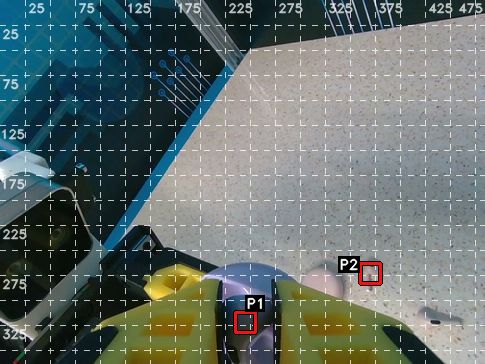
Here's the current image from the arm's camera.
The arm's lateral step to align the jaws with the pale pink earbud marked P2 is 135 mm to the right.
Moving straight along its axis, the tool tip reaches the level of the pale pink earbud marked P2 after 176 mm.
